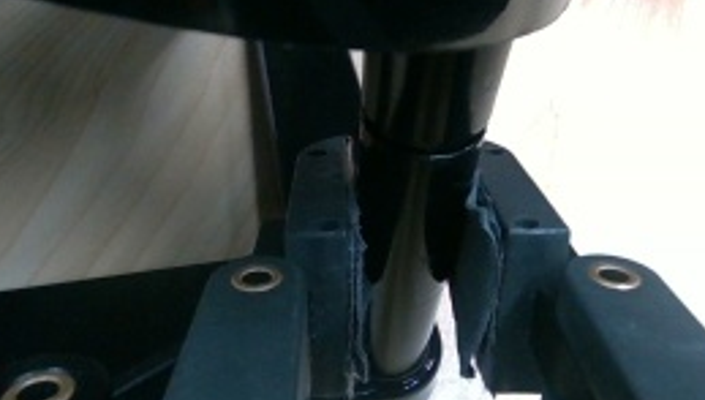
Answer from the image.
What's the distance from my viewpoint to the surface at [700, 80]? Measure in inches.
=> 8.0 in
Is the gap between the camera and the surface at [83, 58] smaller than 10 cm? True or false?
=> false
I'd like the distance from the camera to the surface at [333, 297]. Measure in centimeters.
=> 8.4 cm
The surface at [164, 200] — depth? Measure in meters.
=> 0.163 m
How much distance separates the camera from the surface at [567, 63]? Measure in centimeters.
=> 20.7 cm
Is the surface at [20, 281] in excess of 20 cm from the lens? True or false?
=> false
